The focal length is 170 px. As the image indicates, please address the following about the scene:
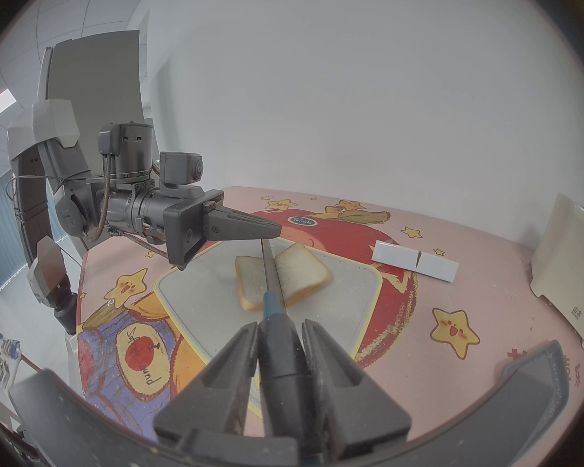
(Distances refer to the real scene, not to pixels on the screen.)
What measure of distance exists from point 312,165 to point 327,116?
0.138 m

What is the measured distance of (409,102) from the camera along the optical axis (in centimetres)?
26.4

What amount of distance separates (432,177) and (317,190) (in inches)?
11.69

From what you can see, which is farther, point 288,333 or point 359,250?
point 359,250

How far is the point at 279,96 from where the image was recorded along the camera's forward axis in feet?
1.347

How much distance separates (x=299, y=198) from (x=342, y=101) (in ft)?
0.903

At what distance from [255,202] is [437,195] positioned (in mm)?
464

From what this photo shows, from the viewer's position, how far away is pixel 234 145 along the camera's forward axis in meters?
0.581

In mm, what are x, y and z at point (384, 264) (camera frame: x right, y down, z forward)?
(128, 43, 216)

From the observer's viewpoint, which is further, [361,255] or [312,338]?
[361,255]

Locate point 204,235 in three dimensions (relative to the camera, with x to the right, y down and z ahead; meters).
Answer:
(-0.087, 0.002, 0.157)

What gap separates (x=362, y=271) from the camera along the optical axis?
206 mm

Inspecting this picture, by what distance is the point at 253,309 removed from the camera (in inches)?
6.14

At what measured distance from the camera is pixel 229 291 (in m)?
0.188

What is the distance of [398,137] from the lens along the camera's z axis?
31.2 cm

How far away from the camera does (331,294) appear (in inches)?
7.03

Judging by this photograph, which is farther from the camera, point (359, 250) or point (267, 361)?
point (359, 250)
